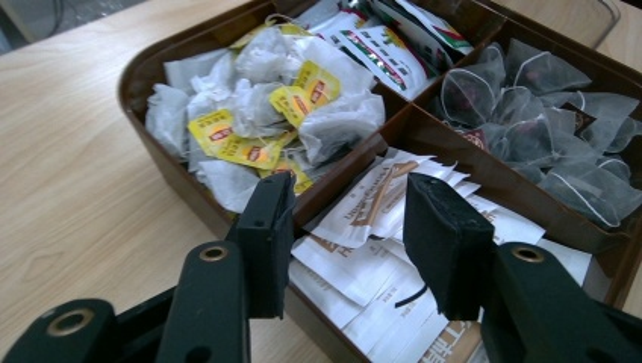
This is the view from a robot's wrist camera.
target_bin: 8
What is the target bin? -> The target bin is 8.
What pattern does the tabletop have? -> The tabletop has a light wood grain pattern.
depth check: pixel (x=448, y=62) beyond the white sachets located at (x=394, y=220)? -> yes
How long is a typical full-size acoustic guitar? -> A typical full-size acoustic guitar is about 1 metre long.
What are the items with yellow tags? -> They are teabags.
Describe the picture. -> A black gripper is held over a brown divided tray of teabags and white sachets on a table.
